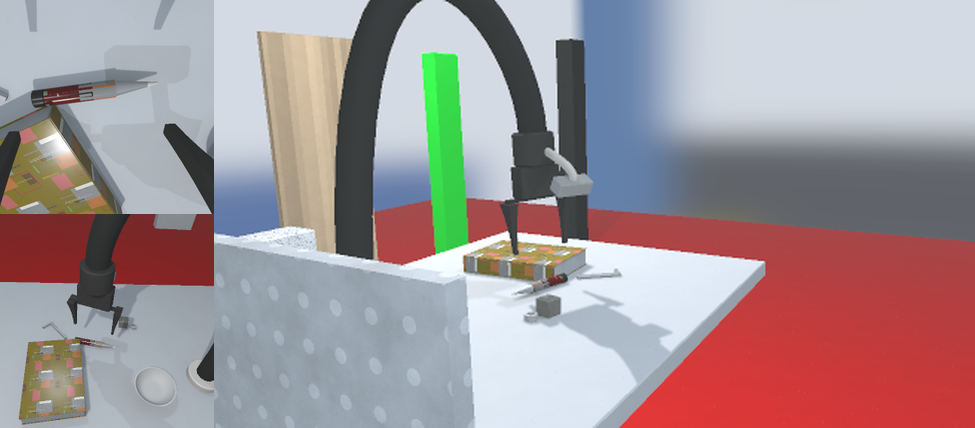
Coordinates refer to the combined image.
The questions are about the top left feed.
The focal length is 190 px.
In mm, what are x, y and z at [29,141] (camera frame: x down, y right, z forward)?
(32, -73, 170)

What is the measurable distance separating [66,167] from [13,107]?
83 mm

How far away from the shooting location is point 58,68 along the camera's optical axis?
0.17m

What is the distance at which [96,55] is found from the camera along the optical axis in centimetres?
17.3

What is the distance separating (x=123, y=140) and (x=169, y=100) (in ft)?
0.22

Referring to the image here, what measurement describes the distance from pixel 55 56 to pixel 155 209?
265 millimetres

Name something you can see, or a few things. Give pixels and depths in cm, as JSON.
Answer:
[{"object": "book", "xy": [37, 168], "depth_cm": 18.7}, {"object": "marker", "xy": [85, 92], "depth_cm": 17.1}]

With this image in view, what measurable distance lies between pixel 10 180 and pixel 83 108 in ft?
0.36

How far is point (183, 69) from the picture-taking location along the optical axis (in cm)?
19.3

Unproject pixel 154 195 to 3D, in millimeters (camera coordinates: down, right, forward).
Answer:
(127, 66, 280)

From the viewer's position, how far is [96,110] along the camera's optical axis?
0.20 m

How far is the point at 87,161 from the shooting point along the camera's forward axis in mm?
218

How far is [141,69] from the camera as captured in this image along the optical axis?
0.614 feet

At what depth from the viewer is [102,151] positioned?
229mm

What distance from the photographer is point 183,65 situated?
0.628ft
